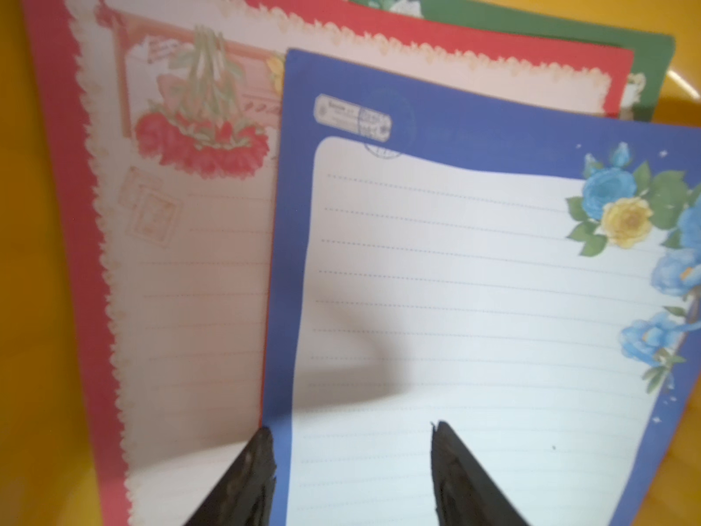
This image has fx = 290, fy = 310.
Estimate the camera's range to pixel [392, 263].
Approximately 10cm.
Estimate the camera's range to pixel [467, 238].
Approximately 10cm.
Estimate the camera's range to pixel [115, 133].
Approximately 8cm.
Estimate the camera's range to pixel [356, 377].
Approximately 10cm.
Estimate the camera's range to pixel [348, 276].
Approximately 10cm.
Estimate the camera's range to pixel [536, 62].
Approximately 9cm.
